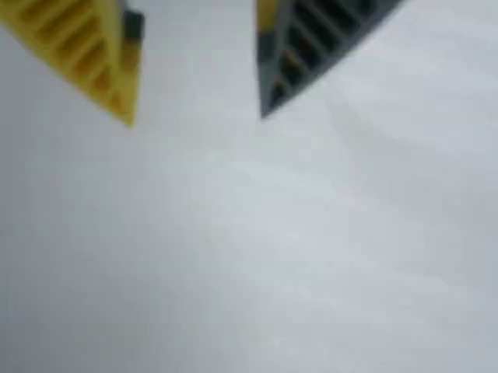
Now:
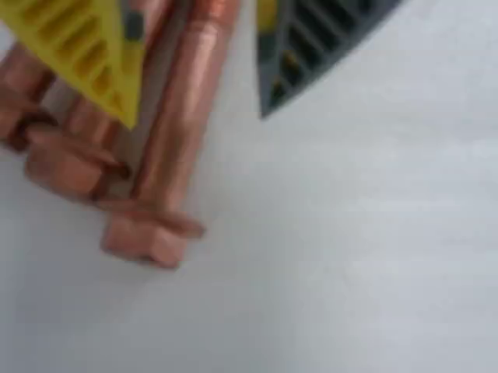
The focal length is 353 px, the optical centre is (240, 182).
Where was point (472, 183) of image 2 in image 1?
out of view
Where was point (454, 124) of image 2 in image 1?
out of view
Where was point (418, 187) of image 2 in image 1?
out of view
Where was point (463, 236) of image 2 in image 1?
out of view
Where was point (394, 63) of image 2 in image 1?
out of view
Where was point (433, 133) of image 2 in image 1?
out of view
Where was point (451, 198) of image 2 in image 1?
out of view
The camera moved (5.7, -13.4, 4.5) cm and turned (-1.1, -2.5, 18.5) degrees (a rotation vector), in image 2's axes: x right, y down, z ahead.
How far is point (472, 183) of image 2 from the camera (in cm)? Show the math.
Same point in image 1: out of view, so can't triangulate
Depth by eye ≈ 15.3 cm
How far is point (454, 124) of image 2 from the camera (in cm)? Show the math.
Same point in image 1: out of view, so can't triangulate
Depth by eye ≈ 15.2 cm
